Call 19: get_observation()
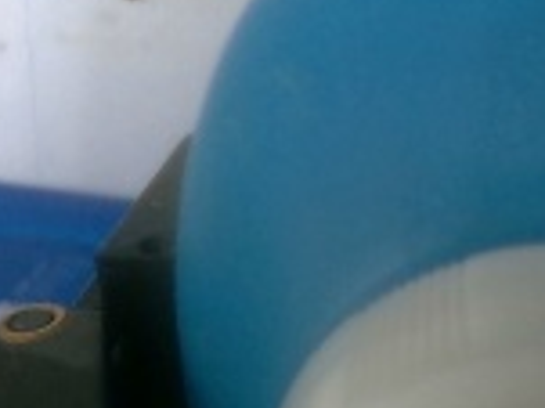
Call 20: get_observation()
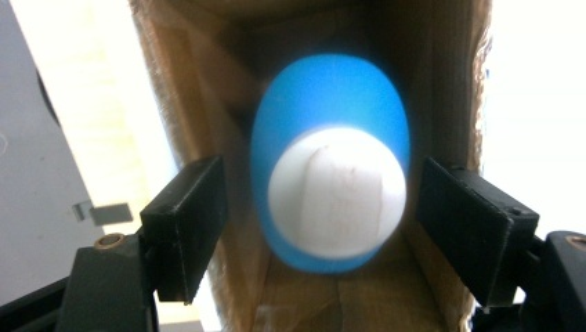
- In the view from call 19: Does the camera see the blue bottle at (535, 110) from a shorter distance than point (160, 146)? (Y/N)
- Y
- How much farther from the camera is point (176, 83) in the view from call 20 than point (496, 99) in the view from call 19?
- 0.022m
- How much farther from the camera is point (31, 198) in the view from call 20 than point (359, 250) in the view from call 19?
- 0.948m
